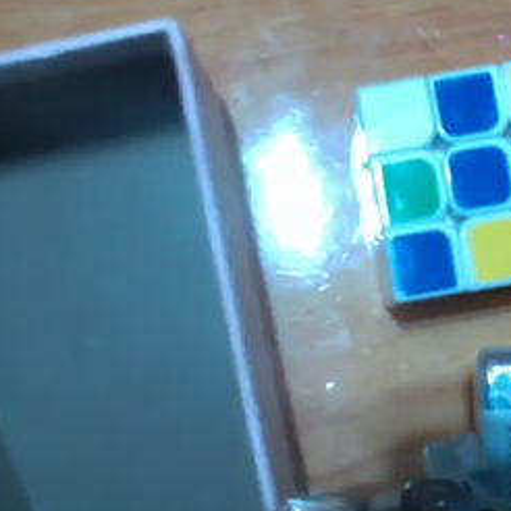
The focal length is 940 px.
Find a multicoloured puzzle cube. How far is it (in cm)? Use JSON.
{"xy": [480, 171], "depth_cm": 23.2}
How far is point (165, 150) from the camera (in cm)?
28.5
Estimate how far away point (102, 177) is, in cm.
28.4
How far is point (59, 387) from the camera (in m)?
0.28
